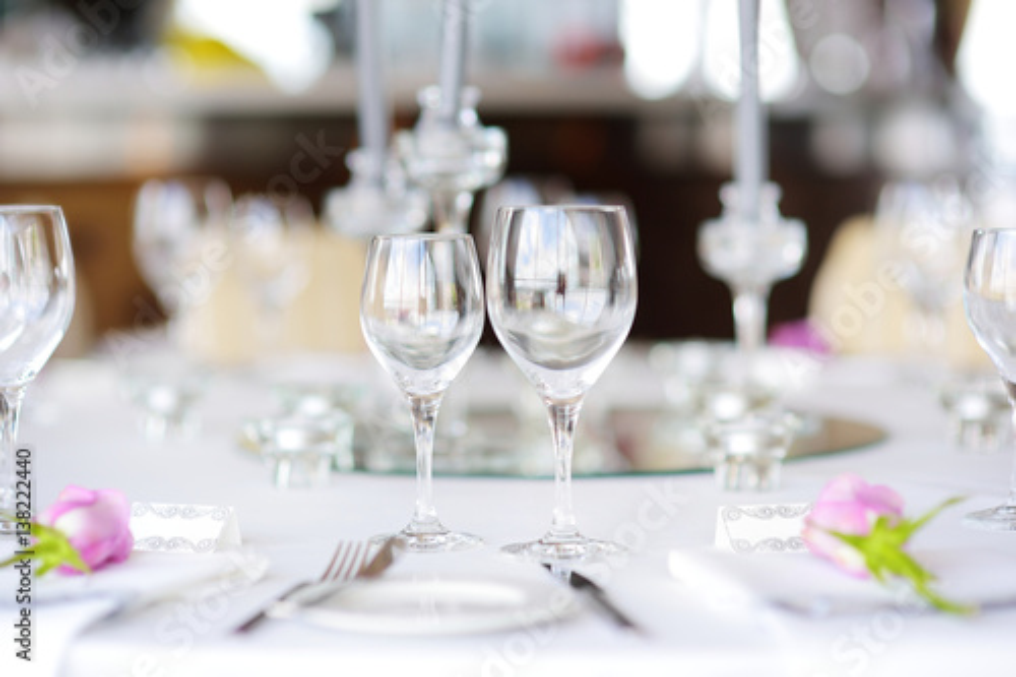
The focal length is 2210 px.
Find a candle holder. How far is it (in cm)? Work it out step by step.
Position in the image: (750, 259)
Opposite edges: (748, 373), (765, 183)
Size in the image = sqrt((765 - 748)^2 + (373 - 183)^2) = 191 px
Actual size ≈ 16.4 cm
Distance from the camera = focal length * actual size / size in the image = 2210 * 16.4 / 191 = 189.8 cm
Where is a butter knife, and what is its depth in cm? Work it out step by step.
Position in the image: (332, 586)
Opposite edges: (269, 617), (393, 554)
Size in the image = sqrt((393 - 269)^2 + (617 - 554)^2) = 139 px
Actual size ≈ 7.4 cm
Distance from the camera = focal length * actual size / size in the image = 2210 * 7.4 / 139 = 117.7 cm
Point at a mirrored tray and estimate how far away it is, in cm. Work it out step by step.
Position in the image: (592, 442)
Opposite edges: (356, 450), (884, 434)
Size in the image = sqrt((884 - 356)^2 + (450 - 434)^2) = 528 px
Actual size ≈ 41.9 cm
Distance from the camera = focal length * actual size / size in the image = 2210 * 41.9 / 528 = 175.4 cm
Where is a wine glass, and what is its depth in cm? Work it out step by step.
Position in the image: (561, 328)
Opposite edges: (561, 206), (561, 560)
Size in the image = 560 - 206 = 354 px
Actual size ≈ 20.4 cm
Distance from the camera = focal length * actual size / size in the image = 2210 * 20.4 / 354 = 127.4 cm
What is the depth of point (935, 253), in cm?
219.5
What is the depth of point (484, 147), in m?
1.802
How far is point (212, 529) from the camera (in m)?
1.310
